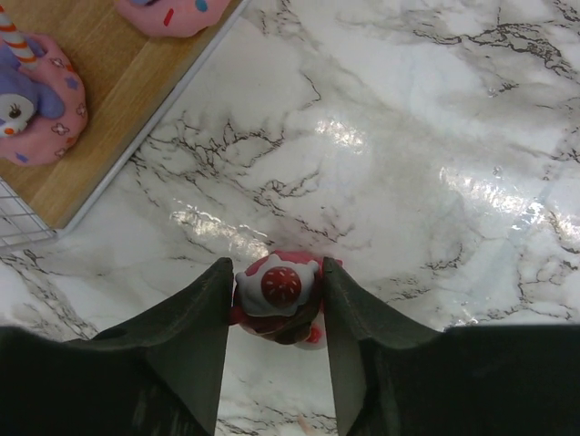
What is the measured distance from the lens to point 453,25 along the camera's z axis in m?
0.158

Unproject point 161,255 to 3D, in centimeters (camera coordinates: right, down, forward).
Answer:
(-7.1, 2.1, 19.7)

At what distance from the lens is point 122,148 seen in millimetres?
186

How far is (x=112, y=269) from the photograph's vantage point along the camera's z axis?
204mm

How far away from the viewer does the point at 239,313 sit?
132mm

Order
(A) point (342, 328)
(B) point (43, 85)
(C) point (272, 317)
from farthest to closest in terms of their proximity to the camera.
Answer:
(B) point (43, 85) → (C) point (272, 317) → (A) point (342, 328)

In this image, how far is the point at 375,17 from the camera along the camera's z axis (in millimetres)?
163

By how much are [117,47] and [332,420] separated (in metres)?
0.221

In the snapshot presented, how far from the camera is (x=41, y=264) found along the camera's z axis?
0.697ft

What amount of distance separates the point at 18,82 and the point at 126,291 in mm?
115

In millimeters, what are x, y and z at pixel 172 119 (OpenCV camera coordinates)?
(-61, -52, 187)

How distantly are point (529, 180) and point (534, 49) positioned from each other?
0.184 ft

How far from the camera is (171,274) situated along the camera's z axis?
0.197 metres

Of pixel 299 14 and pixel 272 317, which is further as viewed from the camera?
pixel 299 14

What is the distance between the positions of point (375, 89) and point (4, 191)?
21.8cm

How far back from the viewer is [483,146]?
0.161m

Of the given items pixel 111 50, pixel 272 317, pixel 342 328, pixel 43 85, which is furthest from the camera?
pixel 111 50

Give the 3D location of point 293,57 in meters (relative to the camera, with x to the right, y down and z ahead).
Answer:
(0.002, -0.077, 0.172)

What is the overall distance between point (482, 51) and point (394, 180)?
67mm

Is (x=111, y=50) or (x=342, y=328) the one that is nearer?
(x=342, y=328)

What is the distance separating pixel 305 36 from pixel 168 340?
153mm

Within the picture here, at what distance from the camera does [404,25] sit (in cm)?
16.2

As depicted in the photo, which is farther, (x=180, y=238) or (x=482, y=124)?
(x=180, y=238)
